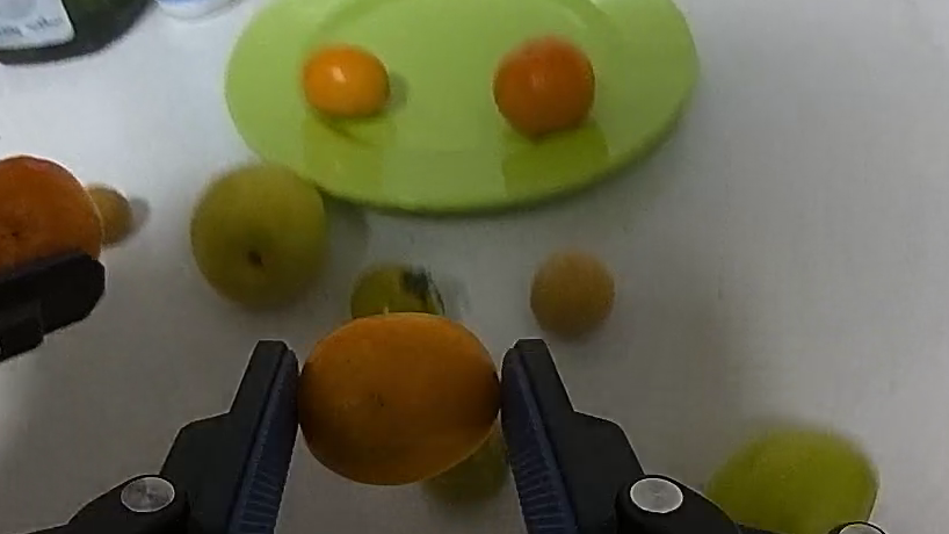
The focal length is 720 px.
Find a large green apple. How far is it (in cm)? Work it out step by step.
Position in the image: (256, 230)
Edges: (258, 165), (258, 308)
Span in the image = 308 − 165 = 143 px
Physical span ≈ 4.9 cm
Depth = focal length × physical span ÷ span in the image = 720 × 4.9 ÷ 143 = 24.7 cm
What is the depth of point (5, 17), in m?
0.387
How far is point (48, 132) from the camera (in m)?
0.360
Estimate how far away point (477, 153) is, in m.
0.291
